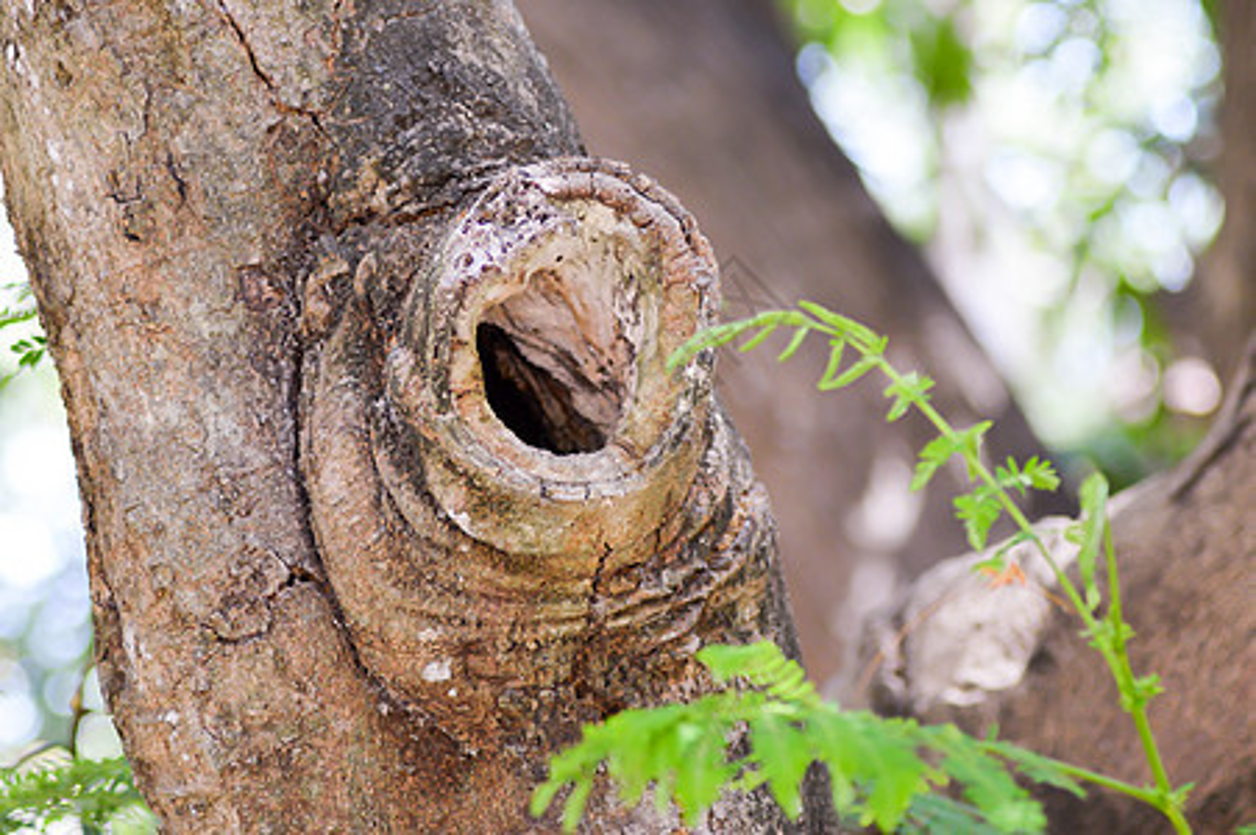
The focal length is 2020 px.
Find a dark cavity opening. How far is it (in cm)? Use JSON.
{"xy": [533, 399], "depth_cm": 67.4}
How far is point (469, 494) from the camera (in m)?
0.601
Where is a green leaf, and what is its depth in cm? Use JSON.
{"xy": [1093, 535], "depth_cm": 54.0}
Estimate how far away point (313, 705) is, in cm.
62.8
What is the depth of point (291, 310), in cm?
66.3
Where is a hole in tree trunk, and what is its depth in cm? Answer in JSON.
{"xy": [555, 366], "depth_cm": 65.9}
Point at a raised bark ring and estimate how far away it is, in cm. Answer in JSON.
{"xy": [561, 360], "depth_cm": 65.6}
